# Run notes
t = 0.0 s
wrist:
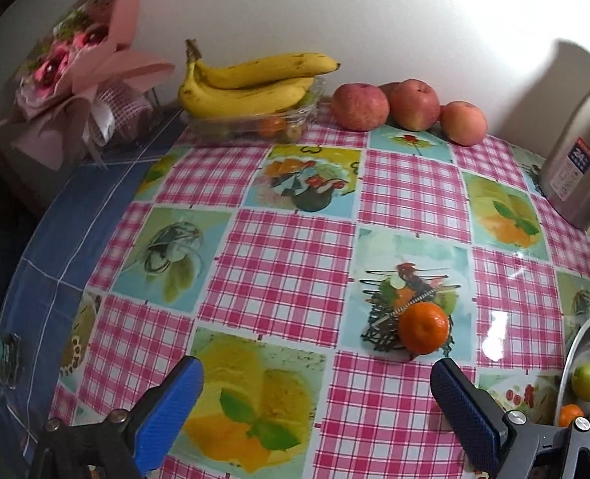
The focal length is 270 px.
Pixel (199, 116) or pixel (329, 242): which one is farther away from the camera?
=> pixel (199, 116)
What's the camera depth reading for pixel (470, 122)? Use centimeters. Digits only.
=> 29.5
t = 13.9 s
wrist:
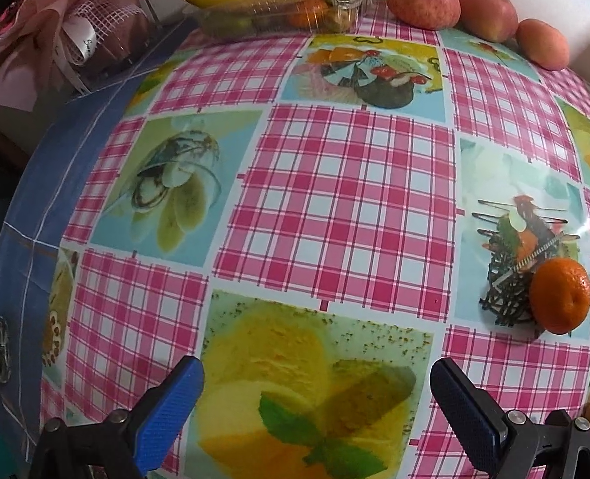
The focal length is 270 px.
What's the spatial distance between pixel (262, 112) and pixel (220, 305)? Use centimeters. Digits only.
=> 13.0
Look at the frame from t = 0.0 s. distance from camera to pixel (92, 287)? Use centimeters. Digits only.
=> 25.2
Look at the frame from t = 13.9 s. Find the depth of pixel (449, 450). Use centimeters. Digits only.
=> 8.8
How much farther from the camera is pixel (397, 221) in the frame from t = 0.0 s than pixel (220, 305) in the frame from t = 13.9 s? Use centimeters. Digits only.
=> 12.4
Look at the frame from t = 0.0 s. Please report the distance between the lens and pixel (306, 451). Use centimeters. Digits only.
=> 15.3
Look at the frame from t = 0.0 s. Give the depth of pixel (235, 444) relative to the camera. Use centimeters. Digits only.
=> 15.9
